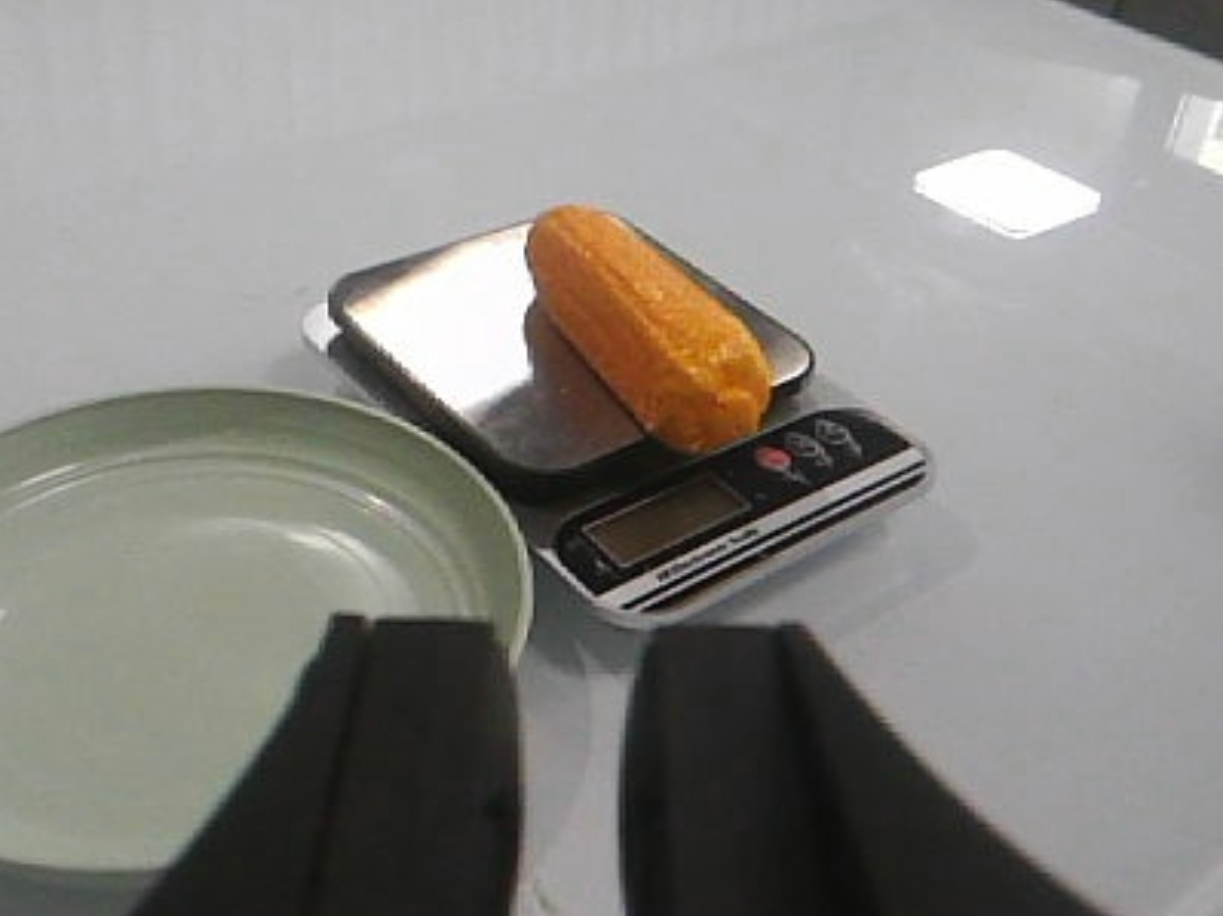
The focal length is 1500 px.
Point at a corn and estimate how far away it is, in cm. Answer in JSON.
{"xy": [663, 344], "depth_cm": 47.4}
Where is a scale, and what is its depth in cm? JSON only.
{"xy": [651, 531], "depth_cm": 47.4}
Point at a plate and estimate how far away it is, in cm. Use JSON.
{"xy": [50, 651], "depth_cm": 43.3}
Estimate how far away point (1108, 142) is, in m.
0.815
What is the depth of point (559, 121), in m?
0.790
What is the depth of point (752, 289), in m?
0.657
